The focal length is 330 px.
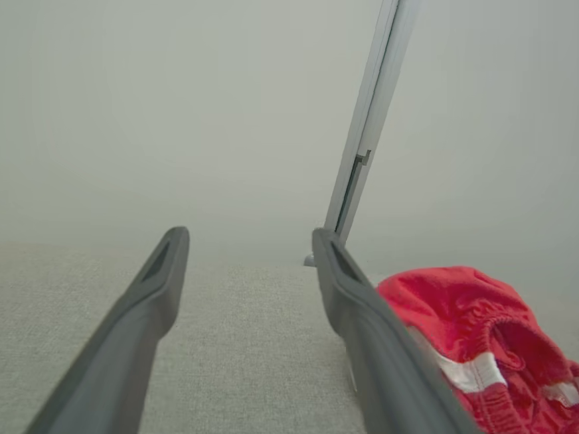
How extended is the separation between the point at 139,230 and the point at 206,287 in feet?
1.355

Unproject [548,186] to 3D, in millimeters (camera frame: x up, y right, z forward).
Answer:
(73, 604, 799)

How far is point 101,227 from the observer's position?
691 millimetres

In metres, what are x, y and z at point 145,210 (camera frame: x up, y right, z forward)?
(0.014, -0.319, 0.690)

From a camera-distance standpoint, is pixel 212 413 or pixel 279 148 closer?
pixel 212 413

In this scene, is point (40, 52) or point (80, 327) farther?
point (40, 52)

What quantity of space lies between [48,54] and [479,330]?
761mm

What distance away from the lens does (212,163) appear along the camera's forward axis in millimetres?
673

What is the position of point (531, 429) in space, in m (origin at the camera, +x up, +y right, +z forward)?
(-0.153, 0.174, 0.241)

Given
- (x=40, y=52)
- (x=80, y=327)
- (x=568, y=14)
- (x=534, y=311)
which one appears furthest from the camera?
(x=568, y=14)

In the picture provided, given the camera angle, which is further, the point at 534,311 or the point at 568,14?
the point at 568,14

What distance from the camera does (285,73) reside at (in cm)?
62.8

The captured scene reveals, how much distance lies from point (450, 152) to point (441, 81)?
0.154 meters

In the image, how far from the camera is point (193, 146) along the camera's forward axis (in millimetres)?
655

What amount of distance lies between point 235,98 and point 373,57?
28.0cm

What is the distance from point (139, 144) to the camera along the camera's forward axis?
0.637 metres

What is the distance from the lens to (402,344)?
0.067 meters

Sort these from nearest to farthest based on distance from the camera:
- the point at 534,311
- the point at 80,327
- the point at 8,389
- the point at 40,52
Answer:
the point at 8,389 < the point at 80,327 < the point at 534,311 < the point at 40,52

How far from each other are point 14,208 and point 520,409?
0.880 m

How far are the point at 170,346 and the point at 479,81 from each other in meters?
0.747

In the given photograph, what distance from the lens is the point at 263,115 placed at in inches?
25.69

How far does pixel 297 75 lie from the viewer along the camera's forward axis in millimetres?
633

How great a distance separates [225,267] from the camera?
0.430 metres
